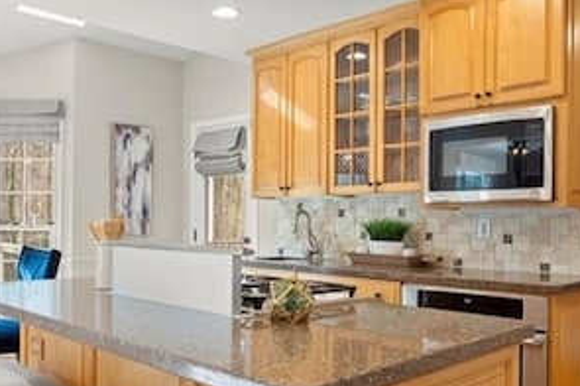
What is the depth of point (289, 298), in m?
1.693
